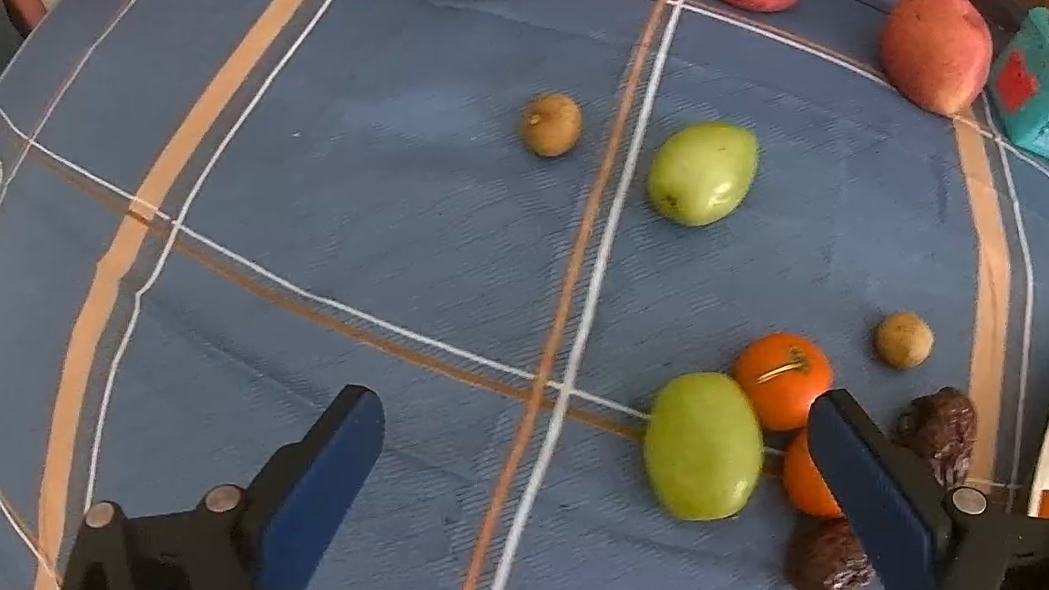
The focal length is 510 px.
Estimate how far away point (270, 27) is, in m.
0.25
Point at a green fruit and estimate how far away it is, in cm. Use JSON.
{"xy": [705, 437], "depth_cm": 14.9}
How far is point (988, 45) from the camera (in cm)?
22.0
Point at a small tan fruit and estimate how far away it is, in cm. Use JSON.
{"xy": [551, 121], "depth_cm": 20.9}
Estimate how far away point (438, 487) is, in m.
0.16
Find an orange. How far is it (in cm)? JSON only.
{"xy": [806, 489], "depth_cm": 15.2}
